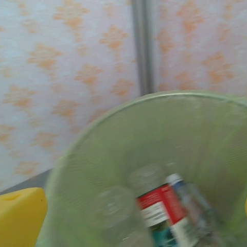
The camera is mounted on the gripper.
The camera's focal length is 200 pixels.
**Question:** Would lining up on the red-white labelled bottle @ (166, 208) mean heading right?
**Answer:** Yep

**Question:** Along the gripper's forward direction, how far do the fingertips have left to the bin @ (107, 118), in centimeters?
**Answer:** 15.6

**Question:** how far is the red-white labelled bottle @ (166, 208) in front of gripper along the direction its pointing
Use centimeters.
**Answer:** 13.1

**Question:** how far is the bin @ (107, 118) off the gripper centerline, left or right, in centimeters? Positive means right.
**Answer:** -4.7

